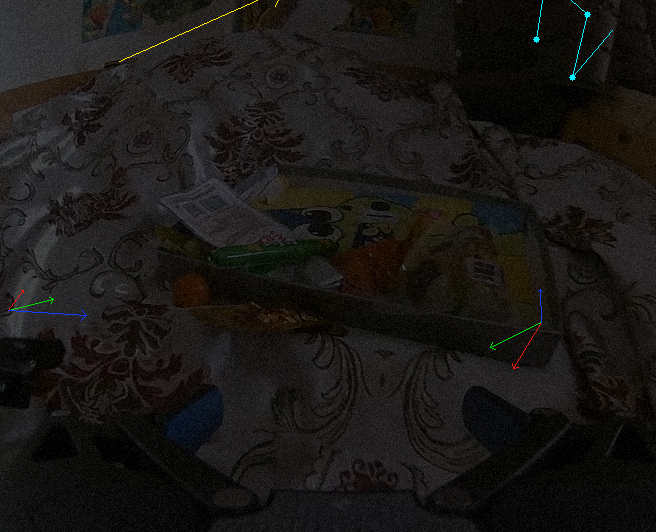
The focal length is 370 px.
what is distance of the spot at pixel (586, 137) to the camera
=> The camera is separated from the spot at pixel (586, 137) by 50.9 centimeters.
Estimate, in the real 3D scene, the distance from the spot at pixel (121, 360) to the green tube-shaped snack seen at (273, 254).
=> As the crow flies, the spot at pixel (121, 360) to the green tube-shaped snack seen at (273, 254) is 15.2 centimeters.
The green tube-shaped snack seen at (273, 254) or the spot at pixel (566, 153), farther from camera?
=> Given the green tube-shaped snack seen at (273, 254) and the spot at pixel (566, 153), the farther one from the lens is the spot at pixel (566, 153).
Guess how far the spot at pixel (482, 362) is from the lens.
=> The camera is separated from the spot at pixel (482, 362) by 24.2 centimeters.
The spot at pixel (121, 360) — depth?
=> Along the camera's viewing axis, the spot at pixel (121, 360) is 24.1 centimeters out.
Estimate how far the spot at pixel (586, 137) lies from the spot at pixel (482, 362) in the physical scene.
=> Going straight from the spot at pixel (482, 362) to the spot at pixel (586, 137) covers 52.0 centimeters.
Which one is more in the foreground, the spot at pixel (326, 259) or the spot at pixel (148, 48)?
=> Measured from the camera, the closer of the spot at pixel (326, 259) and the spot at pixel (148, 48) is the spot at pixel (326, 259).
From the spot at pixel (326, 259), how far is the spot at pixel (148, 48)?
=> distance from the spot at pixel (326, 259) to the spot at pixel (148, 48) is roughly 110.1 centimeters
